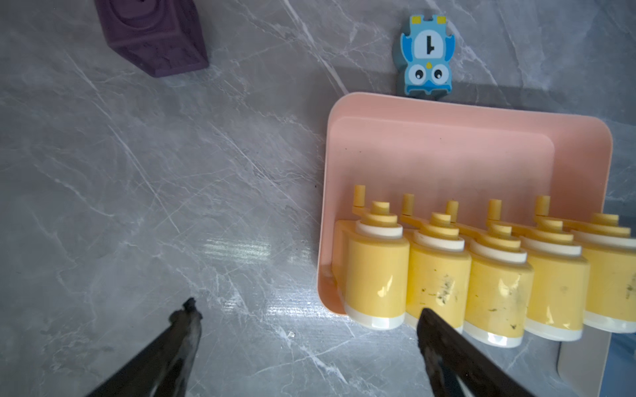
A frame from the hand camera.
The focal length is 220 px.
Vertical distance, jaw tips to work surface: 142 millimeters.
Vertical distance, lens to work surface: 233 millimeters.
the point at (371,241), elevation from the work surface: 82 millimeters.
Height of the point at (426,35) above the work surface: 19 millimeters.
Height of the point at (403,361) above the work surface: 0 millimeters.
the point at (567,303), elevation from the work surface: 86 millimeters.
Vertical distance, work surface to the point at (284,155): 0 millimeters.
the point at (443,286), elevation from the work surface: 87 millimeters.
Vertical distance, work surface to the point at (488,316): 82 millimeters.
